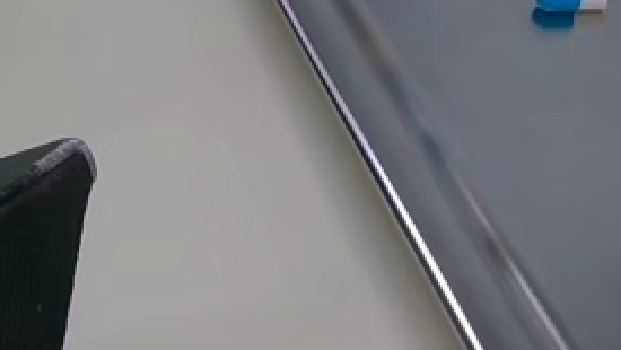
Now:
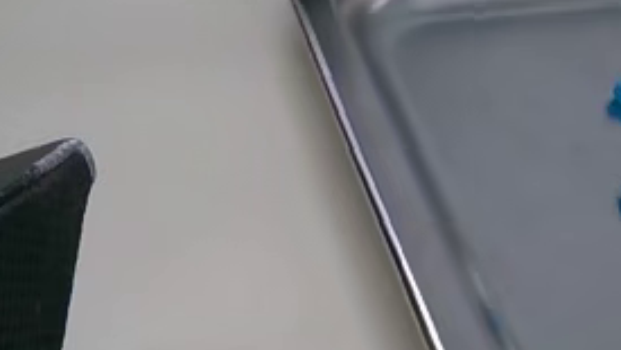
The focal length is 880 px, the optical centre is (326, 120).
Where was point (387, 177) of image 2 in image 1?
[306, 6]
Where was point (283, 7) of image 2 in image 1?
out of view
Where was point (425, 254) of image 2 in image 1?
[346, 65]
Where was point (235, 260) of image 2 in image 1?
[180, 102]
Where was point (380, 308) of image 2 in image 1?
[316, 124]
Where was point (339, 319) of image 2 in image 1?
[279, 138]
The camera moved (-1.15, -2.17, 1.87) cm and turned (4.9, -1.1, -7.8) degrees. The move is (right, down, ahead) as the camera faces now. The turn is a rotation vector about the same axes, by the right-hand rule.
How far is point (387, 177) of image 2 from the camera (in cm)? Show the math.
Match in image 1: (306, 6)
Lens distortion: small
Corrected for the turn = (306, 6) rotated by (-4.9, 1.1, 7.8) degrees = (333, 81)
Shift in y = 81 − 177 = -96 px
Pixels from centre = 81 − 120 = -39 px
Depth = (focal length × move down − pixels from centre × move ahead) ÷ shift = (880 × (-2.17) − (-39) × 1.87) ÷ (-96) = (-1909.6 − (-72.93)) ÷ (-96) = -1836.67 ÷ (-96) = 19.1 cm
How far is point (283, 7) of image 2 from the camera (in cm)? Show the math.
Match in image 1: out of view, so can't triangulate
Depth ≈ 26.2 cm
